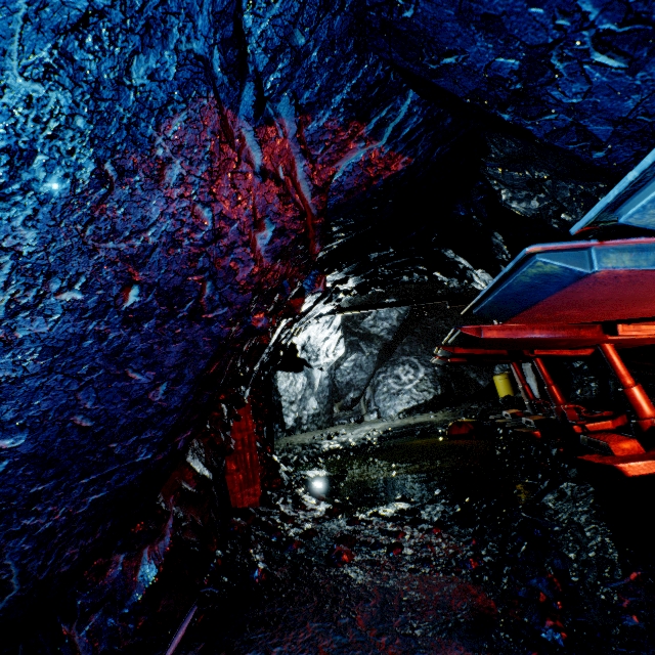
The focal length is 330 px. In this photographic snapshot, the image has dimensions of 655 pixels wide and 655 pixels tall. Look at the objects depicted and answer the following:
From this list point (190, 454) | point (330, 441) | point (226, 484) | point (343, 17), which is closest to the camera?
point (343, 17)

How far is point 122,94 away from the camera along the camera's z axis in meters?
1.19

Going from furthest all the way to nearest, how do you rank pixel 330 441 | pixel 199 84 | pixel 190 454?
pixel 330 441 → pixel 190 454 → pixel 199 84

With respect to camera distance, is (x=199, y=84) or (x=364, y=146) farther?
(x=364, y=146)

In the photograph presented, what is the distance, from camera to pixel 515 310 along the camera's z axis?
9.88ft

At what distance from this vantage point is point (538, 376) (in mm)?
11383

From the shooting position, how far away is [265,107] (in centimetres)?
161

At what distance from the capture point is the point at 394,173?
2188 millimetres

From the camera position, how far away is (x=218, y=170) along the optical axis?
5.12 feet

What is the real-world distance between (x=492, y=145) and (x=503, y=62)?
1612mm

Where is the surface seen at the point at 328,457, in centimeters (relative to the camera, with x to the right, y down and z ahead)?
(2, 404, 1013)

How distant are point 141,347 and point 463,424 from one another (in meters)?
9.46

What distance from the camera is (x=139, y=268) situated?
158 cm

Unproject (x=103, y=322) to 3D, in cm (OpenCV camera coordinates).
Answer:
(-110, -2, 160)

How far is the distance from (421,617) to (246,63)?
3.62m

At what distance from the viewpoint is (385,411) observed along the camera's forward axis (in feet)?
52.3

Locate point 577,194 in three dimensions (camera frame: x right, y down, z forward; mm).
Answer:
(1844, -977, 2414)

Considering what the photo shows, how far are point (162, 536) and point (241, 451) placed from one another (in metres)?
2.58

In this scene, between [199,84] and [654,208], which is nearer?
[654,208]

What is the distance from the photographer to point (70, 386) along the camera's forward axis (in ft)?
5.50

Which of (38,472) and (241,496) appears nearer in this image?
(38,472)

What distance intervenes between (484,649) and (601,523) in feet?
5.82

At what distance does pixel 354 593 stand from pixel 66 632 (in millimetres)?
2226
